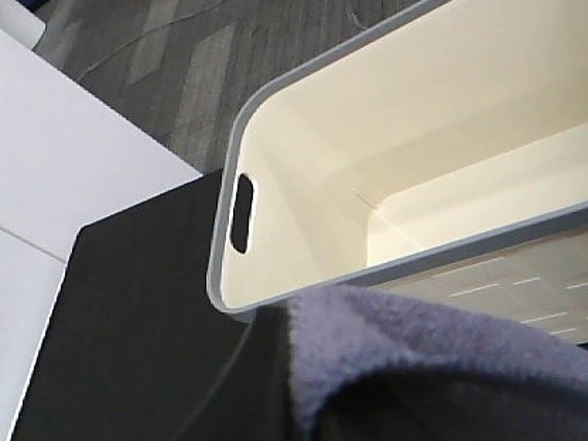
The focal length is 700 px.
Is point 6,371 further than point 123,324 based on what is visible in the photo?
Yes

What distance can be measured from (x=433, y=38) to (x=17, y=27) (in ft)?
14.819

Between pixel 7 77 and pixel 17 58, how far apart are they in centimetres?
5.7

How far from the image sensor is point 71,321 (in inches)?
43.24

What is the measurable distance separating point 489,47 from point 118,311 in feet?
2.177

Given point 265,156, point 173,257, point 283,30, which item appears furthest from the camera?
point 283,30

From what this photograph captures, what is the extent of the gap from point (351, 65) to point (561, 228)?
29.7cm

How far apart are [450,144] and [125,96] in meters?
2.757

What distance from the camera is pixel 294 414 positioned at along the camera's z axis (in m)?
0.090

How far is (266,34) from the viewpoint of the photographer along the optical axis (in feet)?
8.732

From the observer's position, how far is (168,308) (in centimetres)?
94.8

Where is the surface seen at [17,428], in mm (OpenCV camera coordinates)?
(-407, 305, 1056)

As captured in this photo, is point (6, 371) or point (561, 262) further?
point (6, 371)

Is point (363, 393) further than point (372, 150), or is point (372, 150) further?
point (372, 150)

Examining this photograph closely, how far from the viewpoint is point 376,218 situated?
0.785m

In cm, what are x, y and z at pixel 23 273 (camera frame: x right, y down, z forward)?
(-46.9, 9.1, 121.9)

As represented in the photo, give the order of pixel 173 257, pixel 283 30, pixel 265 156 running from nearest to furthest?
pixel 265 156 → pixel 173 257 → pixel 283 30

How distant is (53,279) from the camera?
1.259 metres

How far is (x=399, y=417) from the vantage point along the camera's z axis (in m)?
0.084

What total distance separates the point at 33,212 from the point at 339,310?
126.2cm

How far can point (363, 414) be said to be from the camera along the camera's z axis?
0.084 m

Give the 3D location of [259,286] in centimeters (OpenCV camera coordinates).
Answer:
(-3.1, 5.9, 63.5)

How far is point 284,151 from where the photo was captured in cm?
72.4
